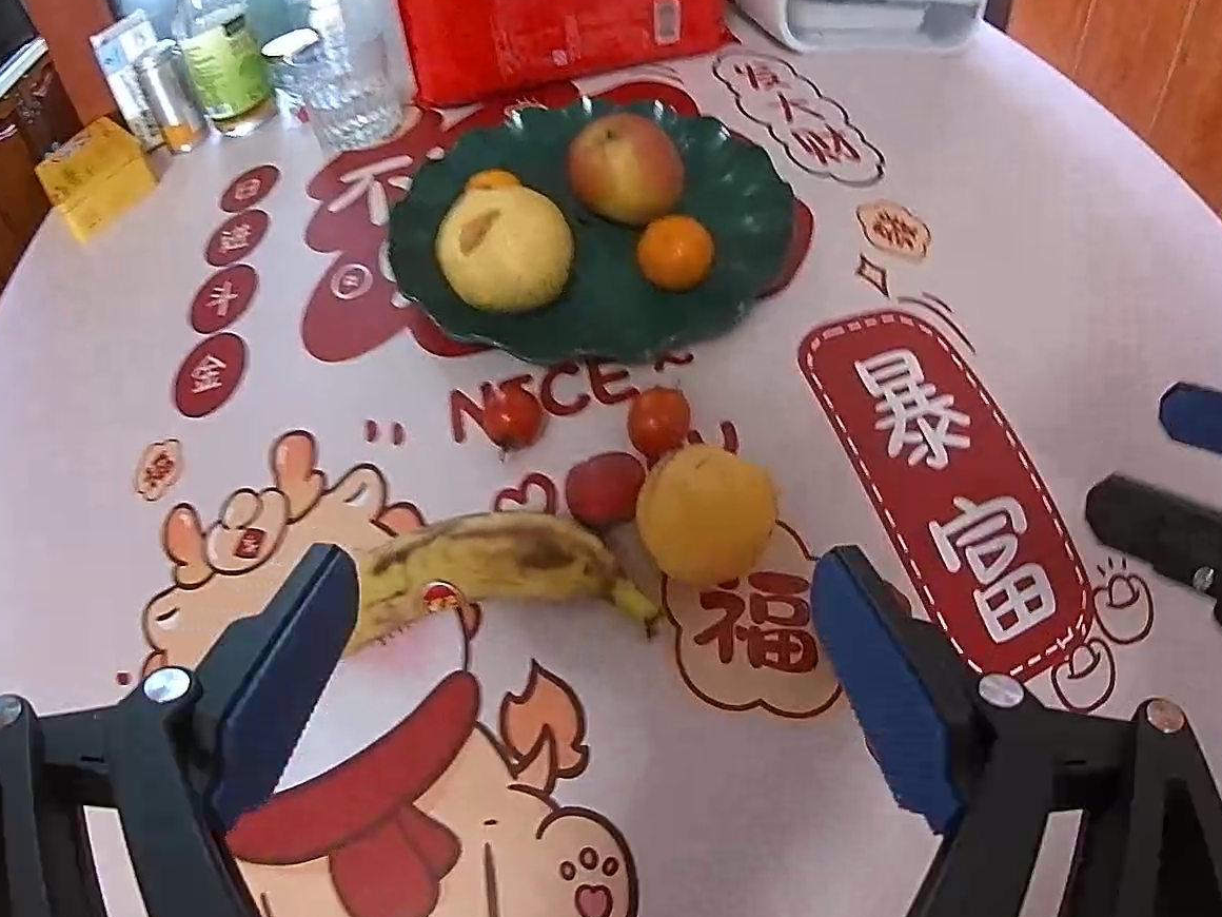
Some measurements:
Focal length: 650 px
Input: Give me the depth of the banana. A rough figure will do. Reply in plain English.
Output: The banana sits about 23 cm away.
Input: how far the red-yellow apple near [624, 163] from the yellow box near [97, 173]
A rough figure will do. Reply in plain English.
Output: Approximately 48 cm.
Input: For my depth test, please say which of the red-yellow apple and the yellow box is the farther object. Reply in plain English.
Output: Looks like the yellow box.
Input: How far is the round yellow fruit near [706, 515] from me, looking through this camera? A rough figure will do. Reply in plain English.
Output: I'd say 22 cm.
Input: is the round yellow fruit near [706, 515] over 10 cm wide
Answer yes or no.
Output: No
